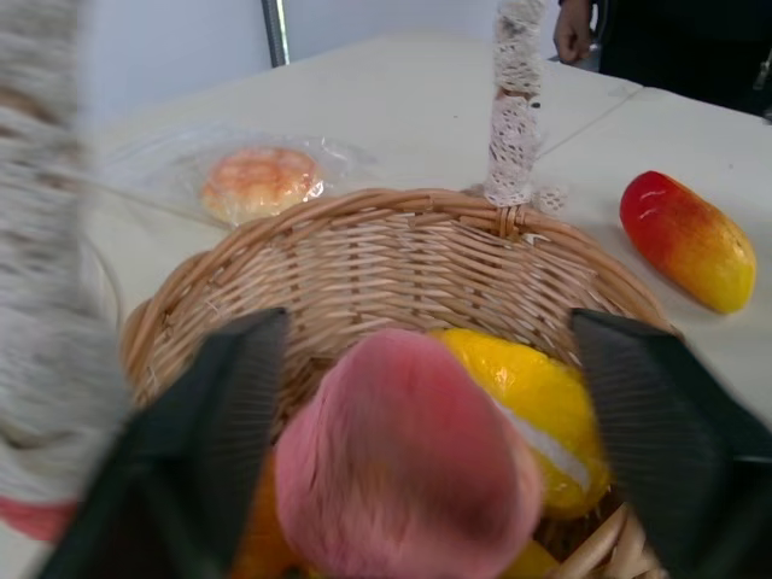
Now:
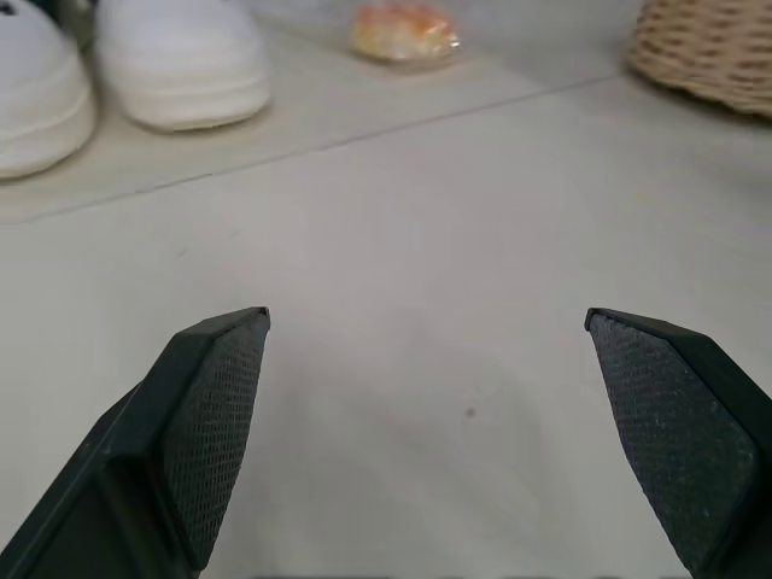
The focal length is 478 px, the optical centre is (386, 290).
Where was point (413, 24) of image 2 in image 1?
[266, 188]
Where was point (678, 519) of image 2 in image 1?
on the gripper
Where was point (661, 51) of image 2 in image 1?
hidden
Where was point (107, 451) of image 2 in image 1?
on the gripper
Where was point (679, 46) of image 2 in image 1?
hidden
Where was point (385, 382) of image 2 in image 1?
out of view
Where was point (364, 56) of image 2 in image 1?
[223, 223]
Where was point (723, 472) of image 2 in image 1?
on the gripper
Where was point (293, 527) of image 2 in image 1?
out of view
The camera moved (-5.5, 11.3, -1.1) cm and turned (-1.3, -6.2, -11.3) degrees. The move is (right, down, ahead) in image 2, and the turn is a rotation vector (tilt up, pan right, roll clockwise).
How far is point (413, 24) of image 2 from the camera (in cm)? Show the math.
Match in image 1: (266, 188)
Lens distortion: small
Without the rotation = (266, 188) rotated by (1.3, 6.2, 11.3) degrees = (342, 162)
Disparity in y = 162 - 24 = 138 px
Pixels from centre = 162 - 290 = -128 px
Depth = (focal length × move down - pixels from centre × move ahead) / disparity = (478 × 11.3 - (-128) × (-1.1)) / 138 = (5401.4 - 140.8) / 138 = 5260.6 / 138 = 38.1 cm
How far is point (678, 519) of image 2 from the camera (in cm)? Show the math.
Match in image 1: it moves with the camera, so can't triangulate
Depth ≈ 7.2 cm
